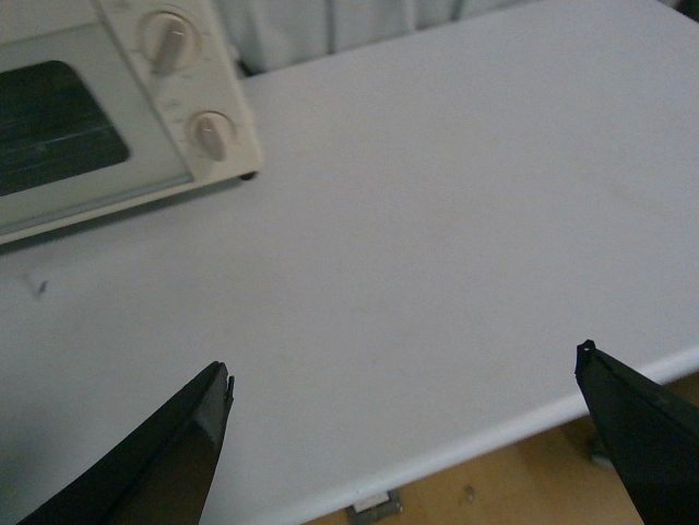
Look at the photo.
depth of the spot at column 255, row 166
Round it.
approx. 0.38 meters
How far is the spot at column 117, row 486 from me, looking through this camera? Round it.
approx. 0.06 meters
What distance is the spot at column 284, row 248 from the camera at? Round it.
approx. 0.37 meters
Estimate depth: the spot at column 534, row 273. Round it.
approx. 0.33 meters
From where the camera stands, is the spot at column 637, row 287 or the spot at column 289, row 174 closer?
the spot at column 637, row 287
Could you tell me how far apart the spot at column 534, row 273 and the spot at column 117, row 486 really are? Round it.
approx. 0.32 meters
The spot at column 255, row 166 and the spot at column 284, row 248: distance? Round it.
approx. 0.08 meters
If I drew a straight line from the spot at column 637, row 287 to the spot at column 437, row 399, how long would it be? Round it.
approx. 0.17 meters
